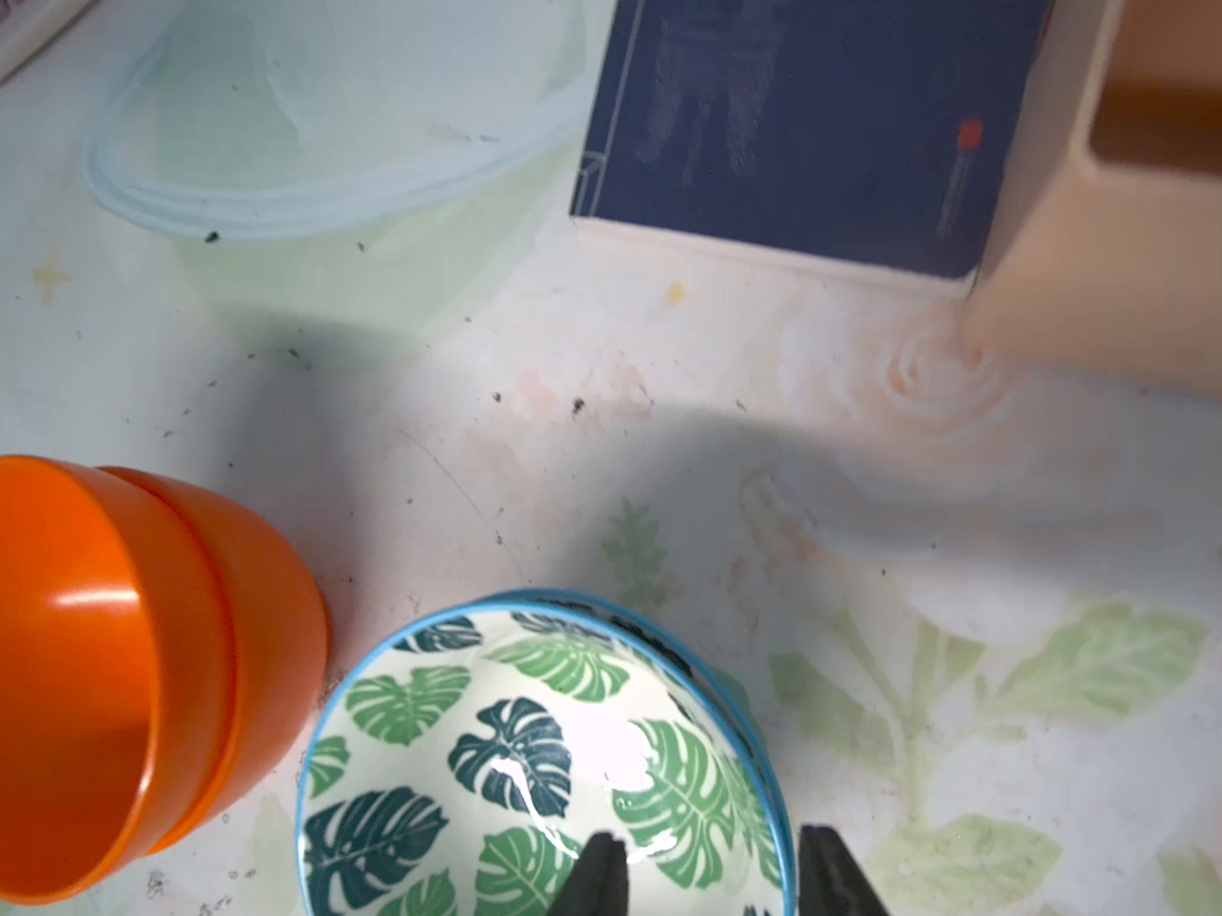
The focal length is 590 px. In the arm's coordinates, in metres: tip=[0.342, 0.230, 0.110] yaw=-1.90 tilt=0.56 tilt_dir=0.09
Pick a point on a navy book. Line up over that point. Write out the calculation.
Navy book: at (807, 107)
Spot straight below the gripper: (742, 767)
Gap right in the picture ≈ 0.011 m
Gap up in the picture ≈ 0.174 m
Picture right, in the arm's axes = (cos(yaw), sin(yaw)) = (cos(-1.90), sin(-1.90)) = (-0.323, -0.946)
Picture up, in the arm's axes = (-sin(yaw), cos(yaw)) = (0.946, -0.323)
Move = gap right × picture right + gap up × picture up = 0.011 × (-0.323, -0.946) + 0.174 × (0.946, -0.323) = (0.161, -0.067) m
Goal = tip + move = (0.342, 0.230) + (0.161, -0.067) = (0.503, 0.163) m
Length of the move = √(0.161² + (-0.067)²) = 0.174 m
Already lined up (within 0.02 m)? 0.174 ≥ 0.02, so no
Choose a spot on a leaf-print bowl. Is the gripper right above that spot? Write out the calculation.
Leaf-print bowl: at (528, 726)
Spot straight below the gripper: (742, 767)
Gap right in the picture ≈ -0.075 m
Gap up in the picture ≈ -0.007 m, after correcting for the viewing angle (in raw pixels, the point is above the landing spot)
Picture right, in the arm's axes = (cos(yaw), sin(yaw)) = (cos(-1.90), sin(-1.90)) = (-0.323, -0.946)
Picture up, in the arm's axes = (-sin(yaw), cos(yaw)) = (0.946, -0.323)
Move = gap right × picture right + gap up × picture up = -0.075 × (-0.323, -0.946) + (-0.007) × (0.946, -0.323) = (0.018, 0.073) m
Goal = tip + move = (0.342, 0.230) + (0.018, 0.073) = (0.360, 0.303) m
Length of the move = √(0.018² + 0.073²) = 0.075 m
Lined up (within 0.02 m)? 0.075 ≥ 0.02, so no
